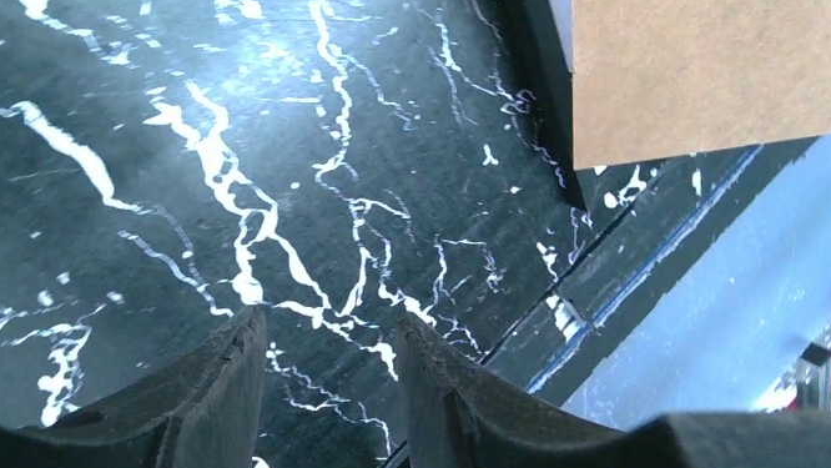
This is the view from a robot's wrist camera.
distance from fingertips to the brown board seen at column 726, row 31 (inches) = 8.4
